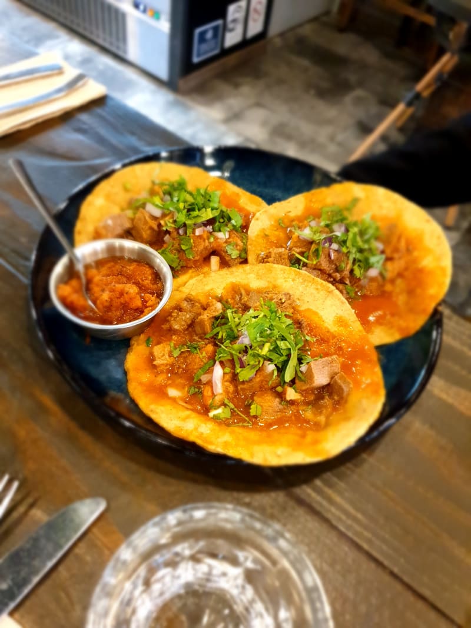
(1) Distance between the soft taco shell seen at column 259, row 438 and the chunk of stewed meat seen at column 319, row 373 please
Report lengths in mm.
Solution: ~54 millimeters.
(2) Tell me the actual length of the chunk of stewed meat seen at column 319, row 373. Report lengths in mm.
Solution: ~28 millimeters.
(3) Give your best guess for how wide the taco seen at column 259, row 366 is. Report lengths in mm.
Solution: ~151 millimeters.
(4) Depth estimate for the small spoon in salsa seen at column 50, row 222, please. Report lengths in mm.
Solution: ~333 millimeters.
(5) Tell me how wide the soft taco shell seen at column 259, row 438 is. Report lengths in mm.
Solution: ~150 millimeters.
